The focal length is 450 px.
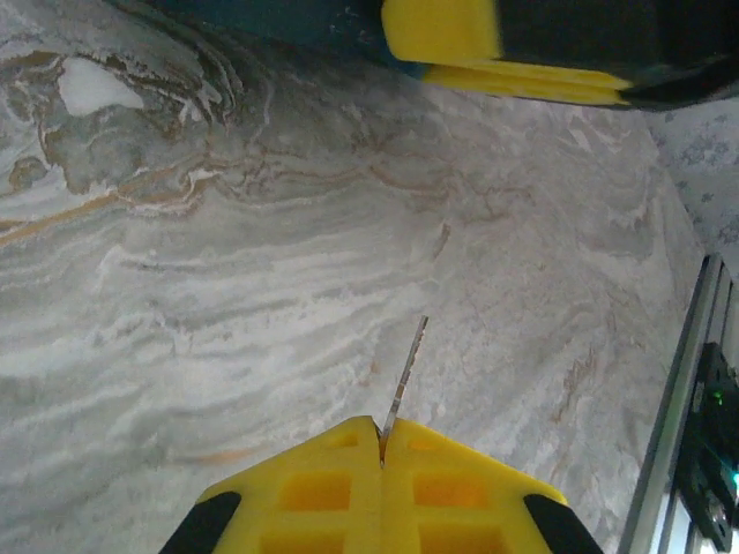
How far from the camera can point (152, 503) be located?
113mm

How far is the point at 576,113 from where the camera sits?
0.392 metres

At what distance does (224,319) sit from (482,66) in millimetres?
102

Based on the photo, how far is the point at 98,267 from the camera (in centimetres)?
12.0

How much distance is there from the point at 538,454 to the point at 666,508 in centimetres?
15.2

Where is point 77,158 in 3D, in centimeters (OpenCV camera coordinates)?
(-8.2, -3.3, 12.4)

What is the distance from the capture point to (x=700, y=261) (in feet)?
1.729

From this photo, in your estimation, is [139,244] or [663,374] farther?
[663,374]

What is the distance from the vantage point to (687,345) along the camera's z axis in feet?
1.368

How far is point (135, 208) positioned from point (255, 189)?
4.1 cm

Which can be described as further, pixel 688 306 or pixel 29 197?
pixel 688 306

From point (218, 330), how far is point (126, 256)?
0.108ft

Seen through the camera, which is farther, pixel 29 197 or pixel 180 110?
pixel 180 110

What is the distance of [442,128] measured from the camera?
248 millimetres

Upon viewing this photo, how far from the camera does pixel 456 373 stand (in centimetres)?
20.0

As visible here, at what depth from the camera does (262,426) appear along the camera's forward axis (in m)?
0.137

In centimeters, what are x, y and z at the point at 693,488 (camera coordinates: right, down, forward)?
(22.4, 14.9, 31.5)

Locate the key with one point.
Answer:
[405,372]
